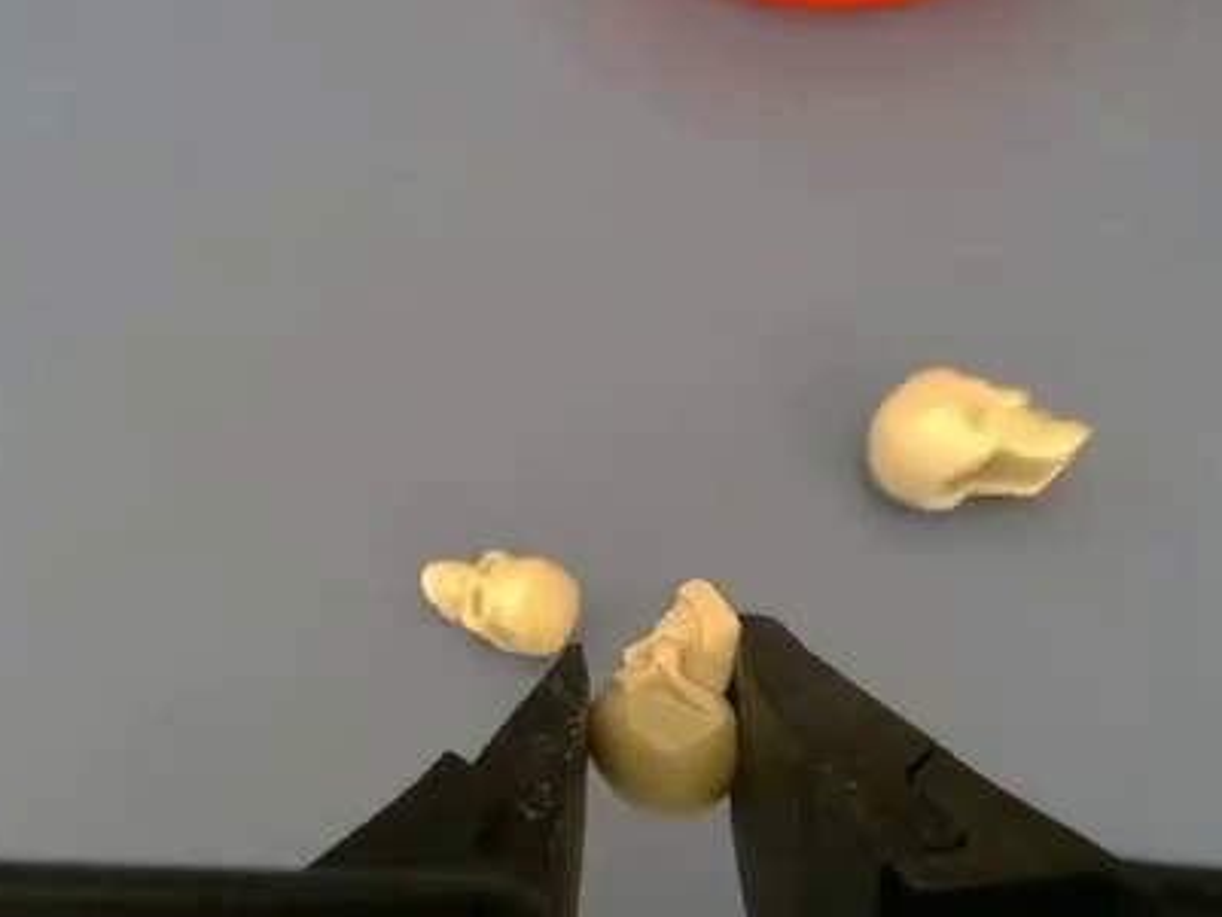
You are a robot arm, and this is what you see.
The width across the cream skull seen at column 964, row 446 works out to 2.0 cm.
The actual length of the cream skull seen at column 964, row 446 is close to 3.3 cm.
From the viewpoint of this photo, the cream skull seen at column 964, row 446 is 15.3 cm away.
